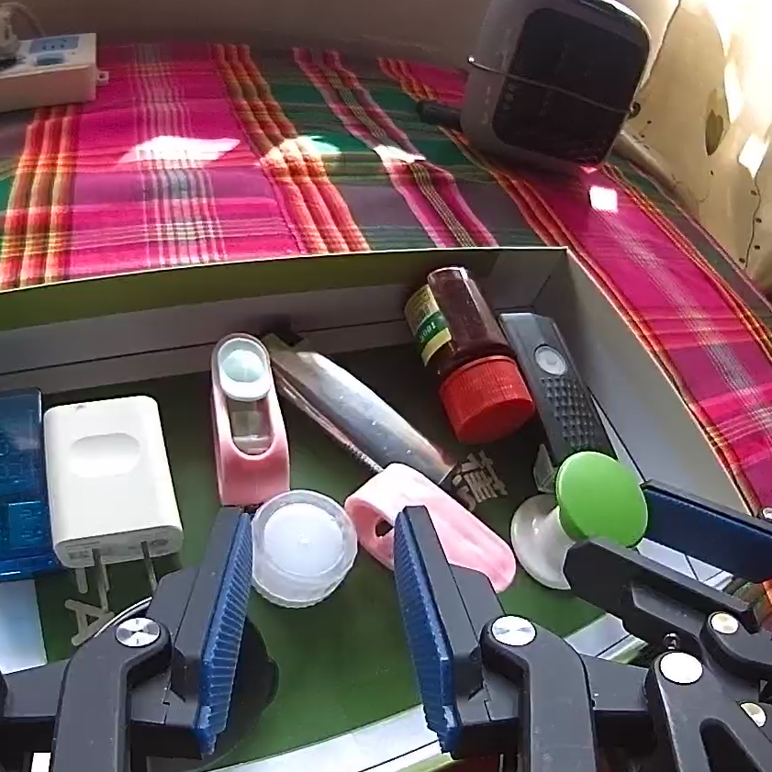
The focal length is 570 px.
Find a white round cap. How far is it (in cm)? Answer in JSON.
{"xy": [304, 546], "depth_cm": 13.4}
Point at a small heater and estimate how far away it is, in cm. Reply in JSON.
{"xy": [554, 67], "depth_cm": 29.1}
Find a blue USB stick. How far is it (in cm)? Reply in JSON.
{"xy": [8, 480], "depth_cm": 12.9}
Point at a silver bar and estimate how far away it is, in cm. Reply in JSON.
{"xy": [357, 416], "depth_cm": 17.0}
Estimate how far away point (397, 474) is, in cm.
15.1
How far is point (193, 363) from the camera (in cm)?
18.2
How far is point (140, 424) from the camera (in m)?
0.142
